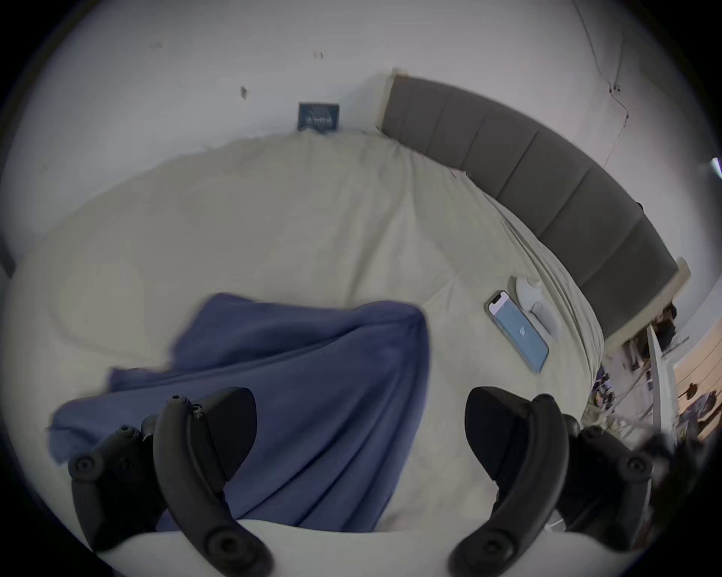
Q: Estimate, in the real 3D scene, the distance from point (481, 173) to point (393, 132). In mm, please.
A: 478
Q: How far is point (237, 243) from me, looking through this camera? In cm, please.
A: 32.4
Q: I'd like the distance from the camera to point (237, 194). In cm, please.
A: 41.7
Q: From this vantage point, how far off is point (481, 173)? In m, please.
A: 0.540
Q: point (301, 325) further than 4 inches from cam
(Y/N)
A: Y
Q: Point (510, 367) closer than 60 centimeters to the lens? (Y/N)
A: Y
